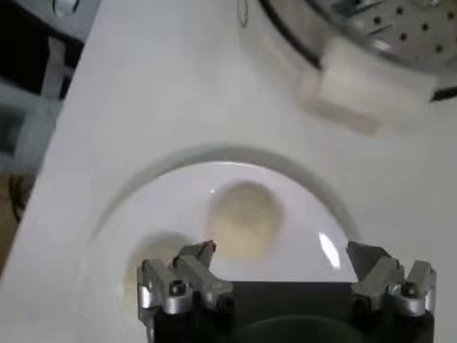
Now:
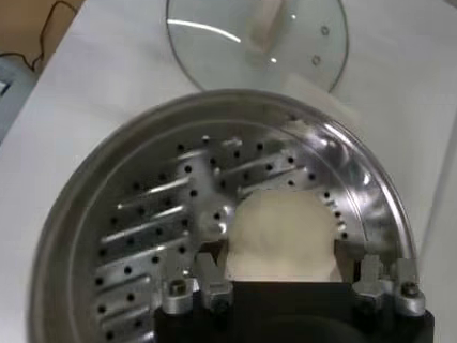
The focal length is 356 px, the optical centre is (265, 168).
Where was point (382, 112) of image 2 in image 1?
out of view
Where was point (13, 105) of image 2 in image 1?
[89, 11]
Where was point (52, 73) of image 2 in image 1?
out of view
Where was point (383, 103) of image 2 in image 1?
out of view
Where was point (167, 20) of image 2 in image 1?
out of view
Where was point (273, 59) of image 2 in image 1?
out of view
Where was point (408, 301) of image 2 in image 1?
on the gripper
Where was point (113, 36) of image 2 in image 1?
out of view
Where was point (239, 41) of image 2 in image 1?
out of view
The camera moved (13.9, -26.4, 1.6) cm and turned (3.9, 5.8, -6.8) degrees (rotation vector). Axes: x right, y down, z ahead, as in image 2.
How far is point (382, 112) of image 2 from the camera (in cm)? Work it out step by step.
In image 1: out of view, so can't triangulate
Depth by eye ~ 57.0 cm
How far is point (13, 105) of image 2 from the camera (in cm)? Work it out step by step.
In image 1: (89, 11)
Lens distortion: small
Without the rotation = (89, 11) rotated by (-3.9, -5.8, 6.8) degrees = (67, 9)
Shift in y = 9 - 105 = -96 px
Pixels from centre = 9 - 168 = -159 px
Depth = (focal length * move down - pixels from centre * move ahead) / shift = (356 * (-26.4) - (-159) * 1.6) / (-96) = (-9398.4 - (-254.4)) / (-96) = -9144 / (-96) = 95.2 cm
